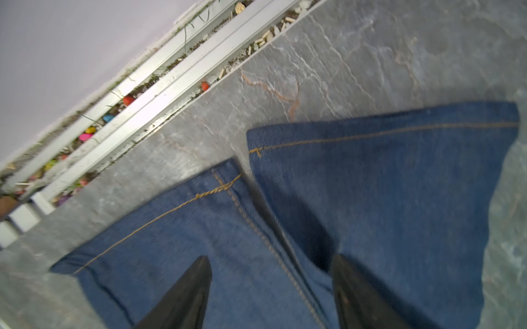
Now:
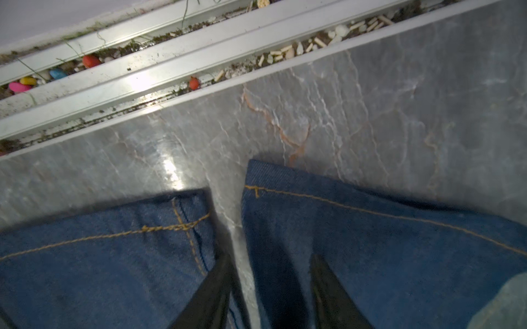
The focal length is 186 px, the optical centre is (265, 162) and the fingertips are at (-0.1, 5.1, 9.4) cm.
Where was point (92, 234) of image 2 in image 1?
[163, 212]
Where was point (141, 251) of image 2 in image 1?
[199, 213]
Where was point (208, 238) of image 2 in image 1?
[245, 192]
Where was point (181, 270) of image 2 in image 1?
[230, 222]
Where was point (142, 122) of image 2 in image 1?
[177, 120]
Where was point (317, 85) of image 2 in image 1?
[294, 49]
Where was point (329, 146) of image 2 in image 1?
[318, 92]
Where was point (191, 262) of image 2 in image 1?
[237, 212]
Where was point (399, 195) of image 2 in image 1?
[387, 113]
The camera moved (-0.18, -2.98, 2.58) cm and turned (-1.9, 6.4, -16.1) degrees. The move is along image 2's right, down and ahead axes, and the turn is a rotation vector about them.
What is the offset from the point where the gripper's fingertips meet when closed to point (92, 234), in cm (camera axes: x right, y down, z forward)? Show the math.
Same point in image 1: (163, 212)
Lens distortion: small
Corrected for the turn = (163, 212) rotated by (1.9, -6.4, 16.1) degrees = (125, 174)
Shift in y = 174 - 234 = -60 px
Pixels from centre = 174 - 162 = 12 px
Depth = (focal length * move down - pixels from centre * move ahead) / shift = (186 * (-2.98) - 12 * 2.58) / (-60) = (-554.28 - 30.96) / (-60) = -585.24 / (-60) = 9.8 cm
Right of the camera ~ -9.1 cm
Down from the camera ~ 3.6 cm
From the fingertips = (right, down, depth) - fingertips = (-9.1, 3.6, 9.8) - (-0.1, 5.1, 9.4) = (-9.0, -1.5, 0.4) cm
Between the fingers? no
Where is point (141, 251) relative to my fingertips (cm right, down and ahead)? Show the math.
Same point in image 1: (199, 213)
Lens distortion: small
Corrected for the turn = (199, 213) rotated by (1.9, -6.4, 16.1) degrees = (164, 185)
Shift in y = 185 - 251 = -66 px
Pixels from centre = 185 - 162 = 23 px
Depth = (focal length * move down - pixels from centre * move ahead) / shift = (186 * (-2.98) - 23 * 2.58) / (-66) = (-554.28 - 59.34) / (-66) = -613.62 / (-66) = 9.3 cm
Right of the camera ~ -6.2 cm
Down from the camera ~ 4.2 cm
From the fingertips = (right, down, depth) - fingertips = (-6.2, 4.2, 9.3) - (-0.1, 5.1, 9.4) = (-6.1, -0.9, -0.1) cm
Between the fingers? no
